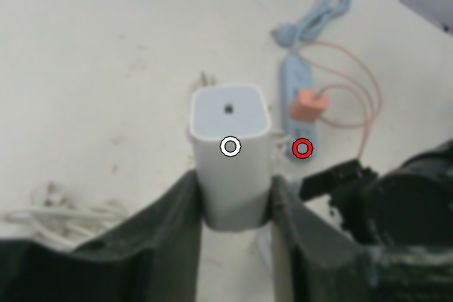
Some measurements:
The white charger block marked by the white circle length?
Roughly 55 millimeters at its longest.
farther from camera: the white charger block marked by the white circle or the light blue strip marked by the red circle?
The light blue strip.
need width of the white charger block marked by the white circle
Approximately 25 millimeters.
